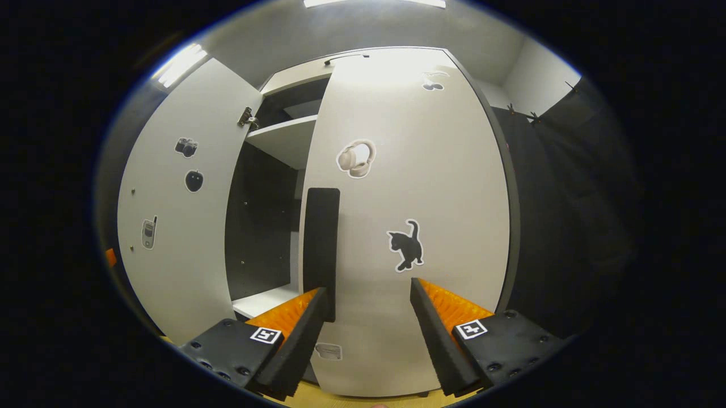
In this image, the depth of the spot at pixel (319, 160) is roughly 22.3 centimetres.
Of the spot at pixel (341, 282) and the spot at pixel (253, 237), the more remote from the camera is the spot at pixel (253, 237).
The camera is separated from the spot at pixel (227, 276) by 29.9 centimetres.
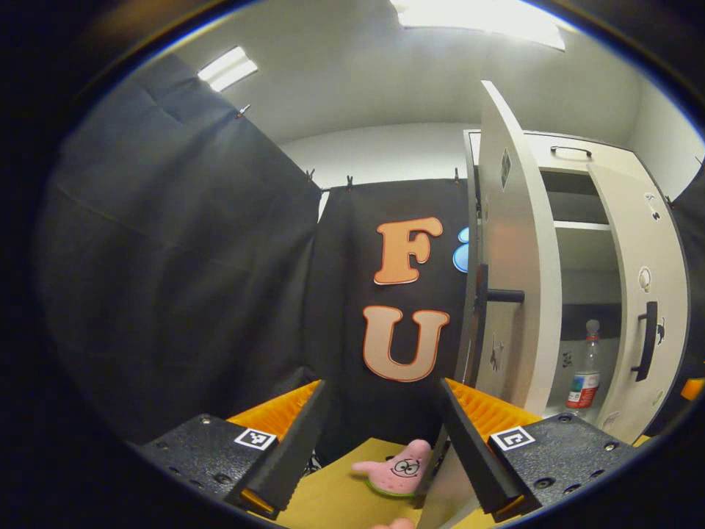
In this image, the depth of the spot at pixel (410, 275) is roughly 97.6 centimetres.
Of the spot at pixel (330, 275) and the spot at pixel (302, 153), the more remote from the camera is the spot at pixel (302, 153).
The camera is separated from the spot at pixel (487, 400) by 9.3 centimetres.
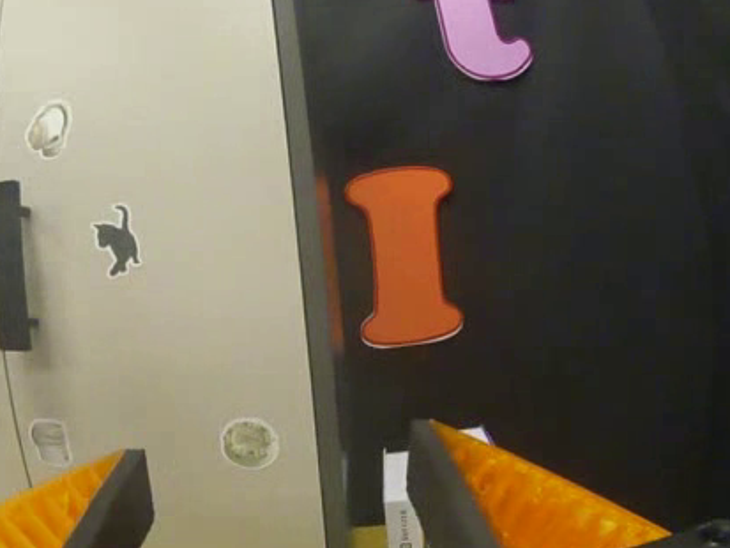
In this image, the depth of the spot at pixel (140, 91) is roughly 38.1 centimetres.
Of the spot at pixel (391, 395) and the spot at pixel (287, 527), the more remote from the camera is the spot at pixel (391, 395).
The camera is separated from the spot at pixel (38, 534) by 9.5 centimetres.
